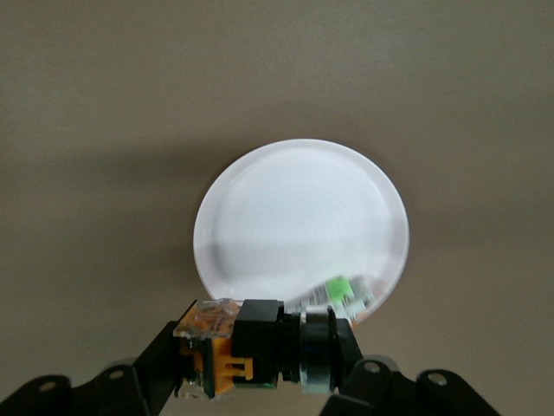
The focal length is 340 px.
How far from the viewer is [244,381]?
0.133 metres

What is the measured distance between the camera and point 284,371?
0.138 meters

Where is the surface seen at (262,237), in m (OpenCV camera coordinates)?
(-0.014, 0.025, 0.296)

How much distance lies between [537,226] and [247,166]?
26.7 cm

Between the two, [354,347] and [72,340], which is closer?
[354,347]

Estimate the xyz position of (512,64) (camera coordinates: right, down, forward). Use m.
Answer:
(0.183, -0.114, 0.260)

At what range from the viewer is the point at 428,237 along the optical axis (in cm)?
30.3

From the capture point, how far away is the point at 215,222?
0.289 m

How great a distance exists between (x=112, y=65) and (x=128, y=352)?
267 mm

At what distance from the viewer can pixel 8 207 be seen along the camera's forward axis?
0.288 metres

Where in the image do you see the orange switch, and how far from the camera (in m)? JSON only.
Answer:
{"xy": [259, 347], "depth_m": 0.130}

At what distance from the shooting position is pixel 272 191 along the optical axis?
284mm

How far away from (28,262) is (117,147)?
0.141 m

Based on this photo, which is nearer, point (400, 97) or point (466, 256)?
point (400, 97)

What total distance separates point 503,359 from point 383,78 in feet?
1.022

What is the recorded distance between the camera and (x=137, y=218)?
0.963 ft

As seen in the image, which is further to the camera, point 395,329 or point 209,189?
point 395,329

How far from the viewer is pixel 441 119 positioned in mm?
272
